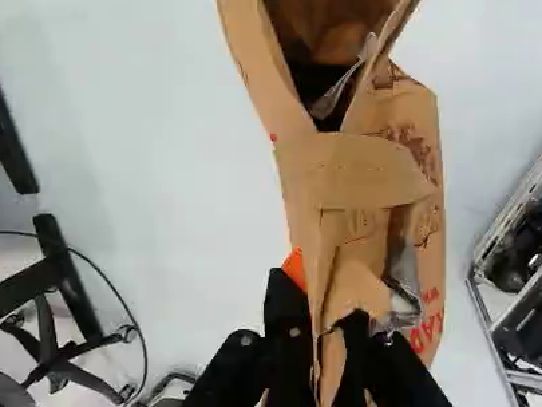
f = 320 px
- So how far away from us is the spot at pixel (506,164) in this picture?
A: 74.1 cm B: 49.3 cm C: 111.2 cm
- A
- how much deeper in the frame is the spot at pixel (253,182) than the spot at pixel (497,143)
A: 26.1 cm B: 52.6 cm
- A
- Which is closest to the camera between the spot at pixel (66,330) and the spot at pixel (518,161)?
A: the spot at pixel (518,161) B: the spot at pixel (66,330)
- A
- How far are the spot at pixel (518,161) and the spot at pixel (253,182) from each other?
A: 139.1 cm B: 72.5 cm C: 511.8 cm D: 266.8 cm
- B
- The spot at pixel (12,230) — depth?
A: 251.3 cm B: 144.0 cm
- B
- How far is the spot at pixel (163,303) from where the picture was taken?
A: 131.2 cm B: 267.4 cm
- A
